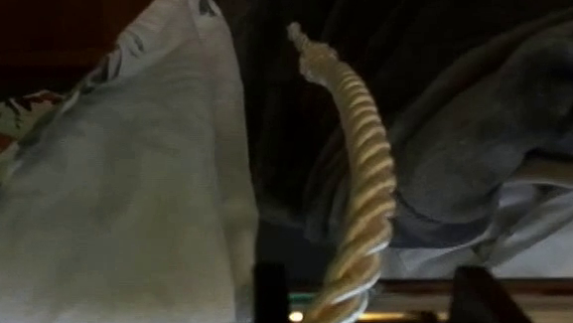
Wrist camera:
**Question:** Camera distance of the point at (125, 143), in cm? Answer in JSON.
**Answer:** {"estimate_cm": 23.6}

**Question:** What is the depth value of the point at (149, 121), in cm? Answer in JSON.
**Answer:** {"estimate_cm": 24.9}

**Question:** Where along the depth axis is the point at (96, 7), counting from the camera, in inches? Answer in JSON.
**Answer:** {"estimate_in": 40.1}

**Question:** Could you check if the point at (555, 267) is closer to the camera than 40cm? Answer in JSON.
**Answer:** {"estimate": false}

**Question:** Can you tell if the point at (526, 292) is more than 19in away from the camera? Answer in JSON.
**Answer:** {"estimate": false}

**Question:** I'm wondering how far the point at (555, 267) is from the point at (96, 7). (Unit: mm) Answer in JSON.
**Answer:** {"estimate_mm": 699}

